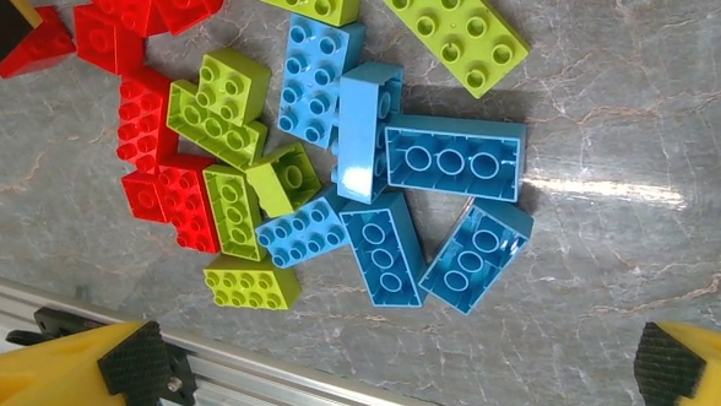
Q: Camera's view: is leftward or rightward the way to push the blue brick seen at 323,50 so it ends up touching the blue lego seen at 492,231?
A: Rightward.
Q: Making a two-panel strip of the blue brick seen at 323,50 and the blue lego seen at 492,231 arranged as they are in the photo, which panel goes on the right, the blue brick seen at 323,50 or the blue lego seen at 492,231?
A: The blue lego.
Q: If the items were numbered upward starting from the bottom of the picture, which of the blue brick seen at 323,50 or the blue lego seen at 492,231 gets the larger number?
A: The blue brick.
